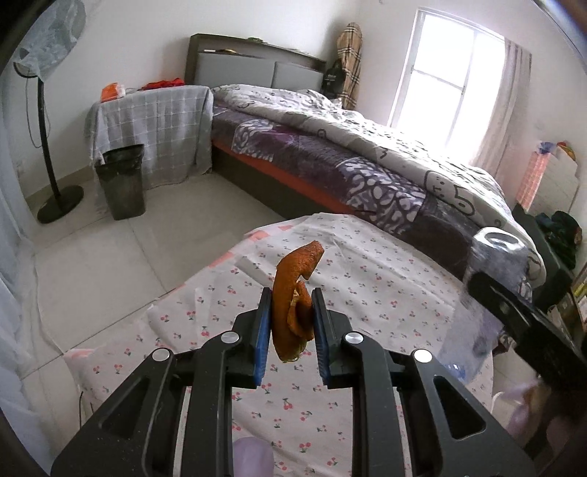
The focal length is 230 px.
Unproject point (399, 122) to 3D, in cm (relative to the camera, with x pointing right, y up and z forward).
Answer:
(125.4, 139.1, 220.1)

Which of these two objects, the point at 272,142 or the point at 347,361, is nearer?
the point at 347,361

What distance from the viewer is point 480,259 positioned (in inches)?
4.41

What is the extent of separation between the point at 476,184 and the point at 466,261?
0.843 meters

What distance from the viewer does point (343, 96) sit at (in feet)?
6.973

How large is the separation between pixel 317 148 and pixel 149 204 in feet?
2.670

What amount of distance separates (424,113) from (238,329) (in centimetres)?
282.5

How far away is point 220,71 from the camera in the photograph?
1191 millimetres

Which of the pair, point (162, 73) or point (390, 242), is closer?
point (390, 242)

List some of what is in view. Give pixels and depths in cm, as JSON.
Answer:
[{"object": "single dark bin", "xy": [123, 182], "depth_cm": 71.3}, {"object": "cherry-print cloth", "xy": [367, 279], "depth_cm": 43.3}, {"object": "bed", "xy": [367, 154], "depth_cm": 77.0}]

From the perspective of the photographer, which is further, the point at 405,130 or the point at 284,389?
the point at 405,130

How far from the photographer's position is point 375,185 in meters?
0.640

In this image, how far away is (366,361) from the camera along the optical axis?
0.061m

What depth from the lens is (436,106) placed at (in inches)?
71.60

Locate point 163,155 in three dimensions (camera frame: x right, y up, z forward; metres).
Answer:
(-0.674, 0.440, 0.979)

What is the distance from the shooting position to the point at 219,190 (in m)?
1.115

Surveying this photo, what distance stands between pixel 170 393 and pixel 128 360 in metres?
0.289

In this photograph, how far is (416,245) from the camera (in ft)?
1.909
